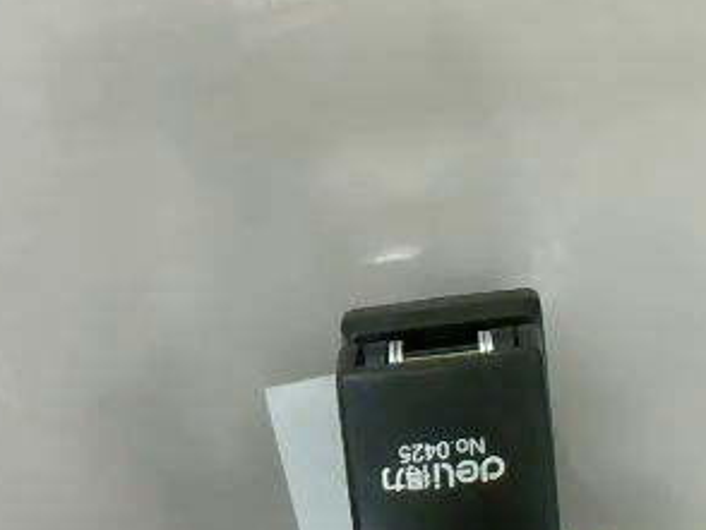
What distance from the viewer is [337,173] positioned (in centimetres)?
15.6

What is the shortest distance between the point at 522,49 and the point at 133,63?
0.232 feet

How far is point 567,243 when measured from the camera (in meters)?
0.158

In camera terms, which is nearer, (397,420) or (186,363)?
(397,420)

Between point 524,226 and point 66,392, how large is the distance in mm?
91

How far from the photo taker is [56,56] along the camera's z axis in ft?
0.501

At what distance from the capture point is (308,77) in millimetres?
155

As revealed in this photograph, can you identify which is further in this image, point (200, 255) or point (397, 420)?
point (200, 255)

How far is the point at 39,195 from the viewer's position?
15.5 centimetres

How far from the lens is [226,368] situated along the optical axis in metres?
0.159

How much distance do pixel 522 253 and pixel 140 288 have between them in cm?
7.0

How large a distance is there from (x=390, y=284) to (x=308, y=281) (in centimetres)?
1.5

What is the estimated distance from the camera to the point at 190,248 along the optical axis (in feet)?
0.514

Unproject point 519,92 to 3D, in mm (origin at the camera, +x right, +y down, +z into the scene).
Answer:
(30, -32, 156)

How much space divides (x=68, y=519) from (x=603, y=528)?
10.7 cm

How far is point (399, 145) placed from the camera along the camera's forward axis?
0.512ft

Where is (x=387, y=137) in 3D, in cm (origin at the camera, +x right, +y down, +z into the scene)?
(0.6, -2.3, 15.6)

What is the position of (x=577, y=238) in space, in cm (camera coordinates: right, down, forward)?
(4.2, -0.5, 15.8)

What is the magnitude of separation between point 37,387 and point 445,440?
0.088m

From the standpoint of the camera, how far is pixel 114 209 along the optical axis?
15.6 centimetres

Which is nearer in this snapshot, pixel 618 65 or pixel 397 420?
pixel 397 420
